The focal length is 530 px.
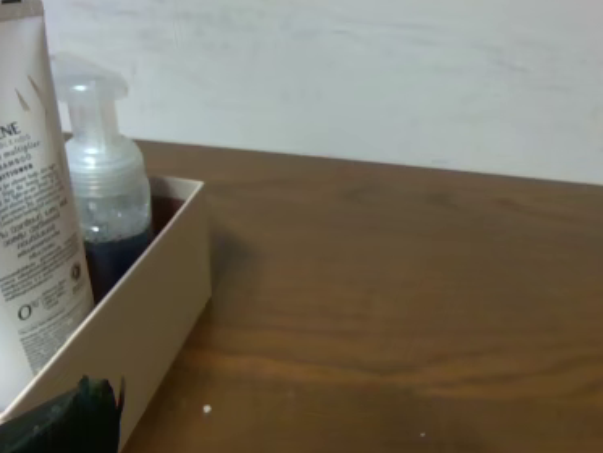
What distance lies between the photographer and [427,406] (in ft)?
1.010

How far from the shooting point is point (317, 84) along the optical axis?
58.7 cm

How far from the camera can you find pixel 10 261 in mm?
206

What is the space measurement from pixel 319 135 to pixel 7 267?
0.447 m

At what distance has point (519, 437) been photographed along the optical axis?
0.288 metres

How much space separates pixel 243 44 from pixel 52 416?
0.542m

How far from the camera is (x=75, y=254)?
232 millimetres

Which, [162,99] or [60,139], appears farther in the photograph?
[162,99]

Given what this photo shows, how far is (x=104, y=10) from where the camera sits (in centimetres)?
58.1

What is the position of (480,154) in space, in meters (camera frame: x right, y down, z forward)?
(0.212, -0.085, 0.598)

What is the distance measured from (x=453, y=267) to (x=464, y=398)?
144 mm

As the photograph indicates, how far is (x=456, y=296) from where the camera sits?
401 millimetres

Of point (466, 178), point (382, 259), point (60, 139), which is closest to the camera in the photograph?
point (60, 139)

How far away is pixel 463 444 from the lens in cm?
28.5

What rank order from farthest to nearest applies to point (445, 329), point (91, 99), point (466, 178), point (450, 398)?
point (466, 178)
point (445, 329)
point (450, 398)
point (91, 99)

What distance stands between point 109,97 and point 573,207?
1.542 feet

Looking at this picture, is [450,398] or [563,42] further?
[563,42]

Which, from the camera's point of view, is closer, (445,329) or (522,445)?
(522,445)

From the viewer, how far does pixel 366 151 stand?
0.618m

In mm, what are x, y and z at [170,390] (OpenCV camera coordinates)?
(-76, 97, 321)

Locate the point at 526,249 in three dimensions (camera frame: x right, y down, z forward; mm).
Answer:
(209, 22, 463)

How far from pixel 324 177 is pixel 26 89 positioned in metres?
0.399

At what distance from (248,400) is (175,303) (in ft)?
0.239
